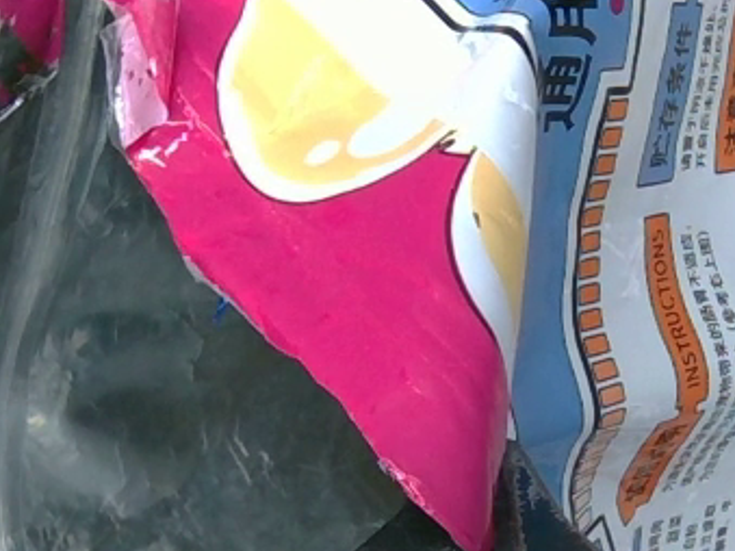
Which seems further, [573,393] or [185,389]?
[185,389]

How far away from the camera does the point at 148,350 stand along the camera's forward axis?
0.602ft

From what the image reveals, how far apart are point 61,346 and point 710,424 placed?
0.413 ft

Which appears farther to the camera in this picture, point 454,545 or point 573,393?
point 573,393

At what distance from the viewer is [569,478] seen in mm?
167

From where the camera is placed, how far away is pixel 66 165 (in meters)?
0.175

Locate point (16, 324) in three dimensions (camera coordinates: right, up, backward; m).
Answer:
(-0.065, -0.010, -0.186)

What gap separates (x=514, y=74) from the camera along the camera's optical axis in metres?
0.125

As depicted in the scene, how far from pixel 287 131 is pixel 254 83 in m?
0.011

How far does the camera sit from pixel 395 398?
104 millimetres

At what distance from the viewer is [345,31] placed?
0.136m

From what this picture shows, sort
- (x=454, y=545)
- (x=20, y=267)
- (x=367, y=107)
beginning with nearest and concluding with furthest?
1. (x=454, y=545)
2. (x=367, y=107)
3. (x=20, y=267)

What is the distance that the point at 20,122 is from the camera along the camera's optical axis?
0.576ft

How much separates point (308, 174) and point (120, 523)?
0.309 ft

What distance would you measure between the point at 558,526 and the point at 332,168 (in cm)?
5.4

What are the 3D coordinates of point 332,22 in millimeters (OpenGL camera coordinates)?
(-4, 35, -137)

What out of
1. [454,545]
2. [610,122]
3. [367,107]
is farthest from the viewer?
[610,122]

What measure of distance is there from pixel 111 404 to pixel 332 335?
0.087 metres

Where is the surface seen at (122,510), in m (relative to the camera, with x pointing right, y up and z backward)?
(-0.047, -0.046, -0.186)

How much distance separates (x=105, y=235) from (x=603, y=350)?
0.092 meters

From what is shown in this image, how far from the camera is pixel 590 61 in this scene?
14.8cm

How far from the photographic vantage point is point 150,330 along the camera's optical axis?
183 mm
